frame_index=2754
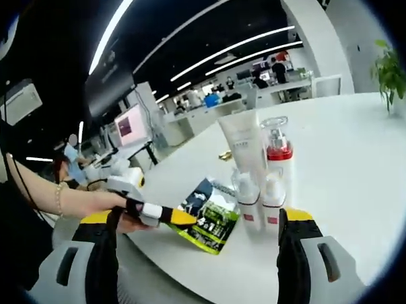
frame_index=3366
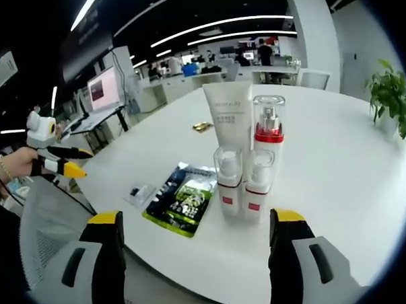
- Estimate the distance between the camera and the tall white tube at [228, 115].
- 6.8 inches.
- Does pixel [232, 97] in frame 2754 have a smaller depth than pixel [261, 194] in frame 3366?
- No.
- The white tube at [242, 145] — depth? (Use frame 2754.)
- 8.0 inches.
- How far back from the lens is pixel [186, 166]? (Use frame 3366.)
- 13.4 inches.
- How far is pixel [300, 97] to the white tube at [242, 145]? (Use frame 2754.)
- 137.0 inches.
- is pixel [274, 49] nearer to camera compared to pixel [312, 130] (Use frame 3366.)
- No.
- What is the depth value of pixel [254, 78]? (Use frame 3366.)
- 85.0 inches.
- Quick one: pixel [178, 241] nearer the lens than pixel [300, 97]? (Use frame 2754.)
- Yes.
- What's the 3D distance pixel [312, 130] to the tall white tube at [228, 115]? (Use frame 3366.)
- 14.4 inches.
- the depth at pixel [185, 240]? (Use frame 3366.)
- 7.5 inches.
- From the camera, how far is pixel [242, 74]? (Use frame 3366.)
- 79.0 inches.
